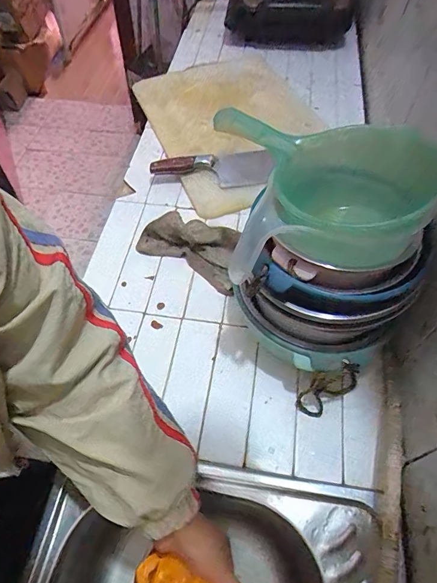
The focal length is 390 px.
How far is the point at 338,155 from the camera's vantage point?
50.9 centimetres

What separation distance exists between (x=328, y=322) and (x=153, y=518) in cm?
27.0

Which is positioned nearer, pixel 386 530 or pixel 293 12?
pixel 386 530

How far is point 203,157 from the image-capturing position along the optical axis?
756mm

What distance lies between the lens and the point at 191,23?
116.3 cm

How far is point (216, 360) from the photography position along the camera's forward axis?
556 mm

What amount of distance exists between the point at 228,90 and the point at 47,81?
174.9cm

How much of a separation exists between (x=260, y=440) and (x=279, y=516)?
0.295 ft

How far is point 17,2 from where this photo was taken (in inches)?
79.88

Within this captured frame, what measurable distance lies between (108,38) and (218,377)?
2618 mm

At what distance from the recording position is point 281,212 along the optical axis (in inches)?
16.35

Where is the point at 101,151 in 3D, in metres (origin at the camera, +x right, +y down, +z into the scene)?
(-0.586, -0.690, 1.977)

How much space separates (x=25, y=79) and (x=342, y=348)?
7.555 feet

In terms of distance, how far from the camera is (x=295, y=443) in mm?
484

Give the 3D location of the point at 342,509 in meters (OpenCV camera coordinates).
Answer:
(0.144, 0.254, 0.432)

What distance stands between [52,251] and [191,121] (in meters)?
0.653

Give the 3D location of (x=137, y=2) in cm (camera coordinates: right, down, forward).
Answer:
(-29.8, -105.0, 150.0)

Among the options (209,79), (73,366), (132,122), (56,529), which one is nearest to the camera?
(73,366)

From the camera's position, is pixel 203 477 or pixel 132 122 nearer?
pixel 203 477

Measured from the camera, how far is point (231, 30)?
1062 millimetres

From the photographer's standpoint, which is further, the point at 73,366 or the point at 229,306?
the point at 229,306

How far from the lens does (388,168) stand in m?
0.497

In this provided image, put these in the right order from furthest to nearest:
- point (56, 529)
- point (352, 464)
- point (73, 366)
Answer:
1. point (352, 464)
2. point (56, 529)
3. point (73, 366)
